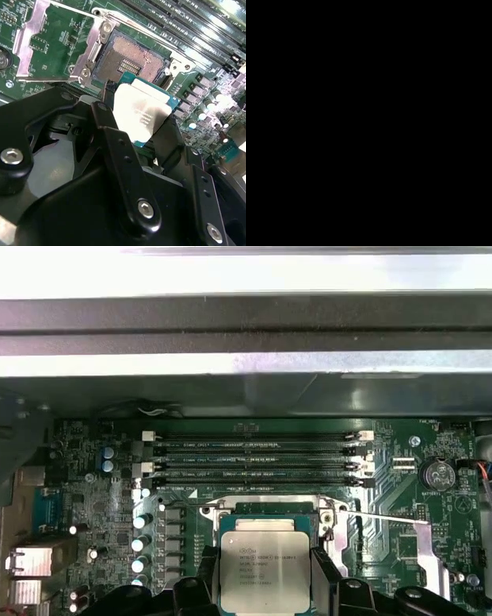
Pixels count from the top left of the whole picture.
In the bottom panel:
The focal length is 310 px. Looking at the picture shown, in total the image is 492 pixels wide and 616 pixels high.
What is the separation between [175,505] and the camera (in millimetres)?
217

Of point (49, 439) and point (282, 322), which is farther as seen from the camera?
point (49, 439)

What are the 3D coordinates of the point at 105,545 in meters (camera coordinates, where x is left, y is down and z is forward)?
(0.097, 0.079, 0.215)

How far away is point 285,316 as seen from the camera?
0.073 m

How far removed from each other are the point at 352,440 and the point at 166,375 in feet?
0.545

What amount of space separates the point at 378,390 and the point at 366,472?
3.45 inches

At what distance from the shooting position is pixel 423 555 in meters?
0.163

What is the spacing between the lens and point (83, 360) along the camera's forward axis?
7.3 centimetres

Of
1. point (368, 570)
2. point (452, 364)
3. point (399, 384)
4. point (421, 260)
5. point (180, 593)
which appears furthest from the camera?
point (421, 260)

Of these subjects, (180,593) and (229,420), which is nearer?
(180,593)

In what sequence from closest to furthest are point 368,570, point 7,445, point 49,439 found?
point 7,445 → point 49,439 → point 368,570

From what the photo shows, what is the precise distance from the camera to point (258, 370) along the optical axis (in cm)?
7.3

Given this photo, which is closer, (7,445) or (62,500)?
(7,445)

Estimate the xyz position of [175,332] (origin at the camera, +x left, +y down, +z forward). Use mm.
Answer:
(17, -23, 74)

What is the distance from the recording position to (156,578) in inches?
8.31

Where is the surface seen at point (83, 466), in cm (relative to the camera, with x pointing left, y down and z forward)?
(11.5, 2.5, 22.1)

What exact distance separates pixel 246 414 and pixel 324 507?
8.2 cm

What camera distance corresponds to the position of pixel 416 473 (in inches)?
8.58

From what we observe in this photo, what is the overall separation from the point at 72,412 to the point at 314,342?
0.181m

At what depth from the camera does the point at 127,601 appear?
0.315 ft

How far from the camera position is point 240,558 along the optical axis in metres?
0.146

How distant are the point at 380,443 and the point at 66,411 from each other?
21.1cm

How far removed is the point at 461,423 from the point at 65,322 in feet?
0.807
